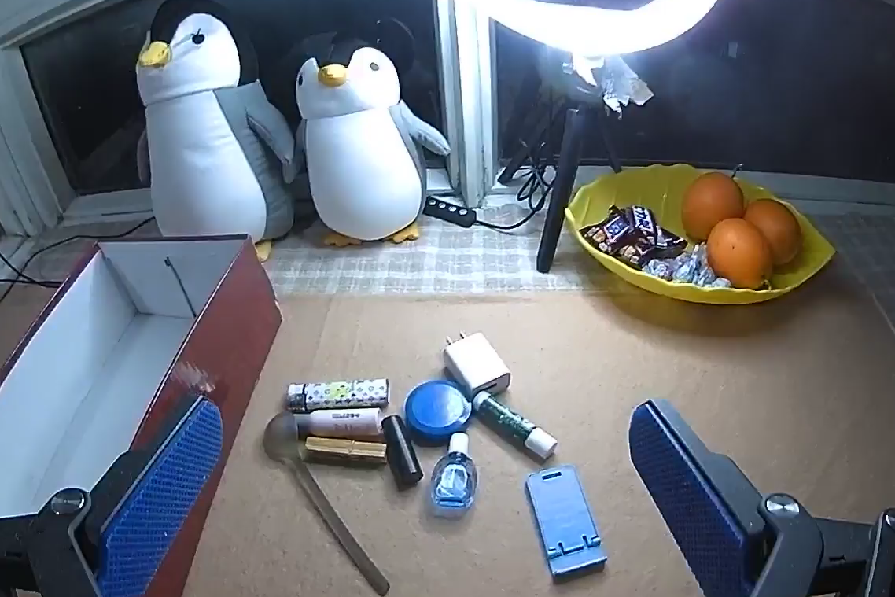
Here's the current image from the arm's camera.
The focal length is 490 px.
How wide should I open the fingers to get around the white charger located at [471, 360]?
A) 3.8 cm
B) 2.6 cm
A
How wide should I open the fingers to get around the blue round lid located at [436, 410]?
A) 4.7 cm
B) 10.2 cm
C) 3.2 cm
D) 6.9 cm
A
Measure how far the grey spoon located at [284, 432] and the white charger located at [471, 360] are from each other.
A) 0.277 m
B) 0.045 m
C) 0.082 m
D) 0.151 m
D
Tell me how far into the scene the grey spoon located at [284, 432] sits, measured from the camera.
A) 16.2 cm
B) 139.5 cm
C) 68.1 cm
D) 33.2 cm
D
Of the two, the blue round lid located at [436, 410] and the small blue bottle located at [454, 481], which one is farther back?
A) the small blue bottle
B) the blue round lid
B
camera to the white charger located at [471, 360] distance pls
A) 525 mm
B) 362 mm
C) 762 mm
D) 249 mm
B
